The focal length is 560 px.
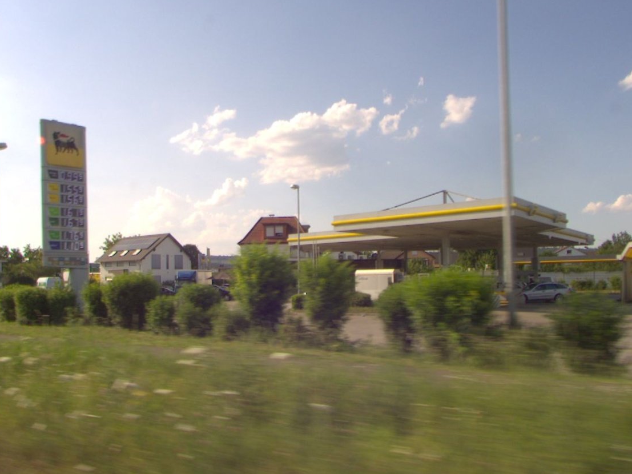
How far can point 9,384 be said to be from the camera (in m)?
6.05

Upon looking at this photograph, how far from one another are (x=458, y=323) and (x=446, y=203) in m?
30.3

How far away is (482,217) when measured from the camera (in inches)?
1232

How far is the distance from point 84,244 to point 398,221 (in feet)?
64.6

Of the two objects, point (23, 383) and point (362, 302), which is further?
point (362, 302)

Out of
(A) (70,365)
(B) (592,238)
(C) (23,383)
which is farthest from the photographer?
(B) (592,238)

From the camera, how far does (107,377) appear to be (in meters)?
5.97

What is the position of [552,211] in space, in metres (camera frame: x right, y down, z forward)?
(14.57, -1.42, 36.63)

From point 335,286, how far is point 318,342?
122 cm

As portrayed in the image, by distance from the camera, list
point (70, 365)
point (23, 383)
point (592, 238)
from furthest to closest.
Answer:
1. point (592, 238)
2. point (70, 365)
3. point (23, 383)

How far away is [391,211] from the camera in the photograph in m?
34.5

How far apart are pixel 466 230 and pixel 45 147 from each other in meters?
28.0

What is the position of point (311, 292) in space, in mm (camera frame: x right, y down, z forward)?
(-117, 1151, 12151)

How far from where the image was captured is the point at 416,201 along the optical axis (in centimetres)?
3869

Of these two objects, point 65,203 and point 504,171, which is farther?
point 65,203

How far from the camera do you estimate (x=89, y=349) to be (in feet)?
25.1

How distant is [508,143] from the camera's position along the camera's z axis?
34.6 feet

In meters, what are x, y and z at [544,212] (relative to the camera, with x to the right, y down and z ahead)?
(13.44, -1.35, 35.02)

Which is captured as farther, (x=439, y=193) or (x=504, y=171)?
(x=439, y=193)

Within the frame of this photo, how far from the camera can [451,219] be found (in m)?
32.3

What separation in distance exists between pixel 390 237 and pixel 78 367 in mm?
39293

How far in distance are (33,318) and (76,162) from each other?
5604 mm

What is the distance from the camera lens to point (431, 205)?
108 ft
